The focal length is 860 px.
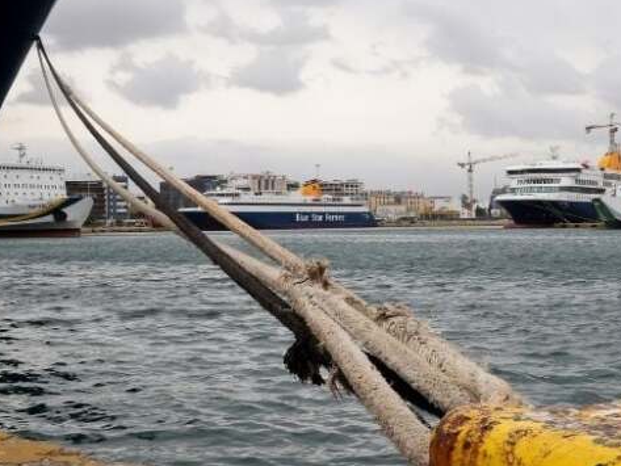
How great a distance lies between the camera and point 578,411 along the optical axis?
2.07 meters

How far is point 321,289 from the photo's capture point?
15.7ft

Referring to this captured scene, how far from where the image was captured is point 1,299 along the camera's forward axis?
2173 centimetres

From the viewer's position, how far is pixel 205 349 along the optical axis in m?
12.2

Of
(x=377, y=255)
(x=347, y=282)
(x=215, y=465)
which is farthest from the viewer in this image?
(x=377, y=255)

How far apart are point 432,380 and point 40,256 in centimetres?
4731

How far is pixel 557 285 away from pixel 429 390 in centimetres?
2063

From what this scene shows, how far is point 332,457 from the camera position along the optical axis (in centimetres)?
618

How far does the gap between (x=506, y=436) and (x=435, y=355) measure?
1.82 meters

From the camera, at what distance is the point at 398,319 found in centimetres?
430

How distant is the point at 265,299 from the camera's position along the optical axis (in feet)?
18.2

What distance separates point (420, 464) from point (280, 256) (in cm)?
285

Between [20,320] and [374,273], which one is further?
[374,273]

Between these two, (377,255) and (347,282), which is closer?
(347,282)

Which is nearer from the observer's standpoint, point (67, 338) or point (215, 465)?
point (215, 465)

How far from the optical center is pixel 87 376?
10.4 meters

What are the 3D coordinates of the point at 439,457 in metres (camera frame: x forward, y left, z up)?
(2.14, -0.32, -0.56)

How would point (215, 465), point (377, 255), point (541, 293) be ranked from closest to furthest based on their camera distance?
point (215, 465)
point (541, 293)
point (377, 255)

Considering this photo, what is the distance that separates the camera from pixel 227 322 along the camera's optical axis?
1568 centimetres

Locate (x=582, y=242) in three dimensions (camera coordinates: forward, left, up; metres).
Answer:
(56.15, -18.40, -0.69)

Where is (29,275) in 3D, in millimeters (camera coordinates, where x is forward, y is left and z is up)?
(32281, 9439, -1424)

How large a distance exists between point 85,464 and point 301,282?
140 centimetres

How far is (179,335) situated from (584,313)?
24.9 ft
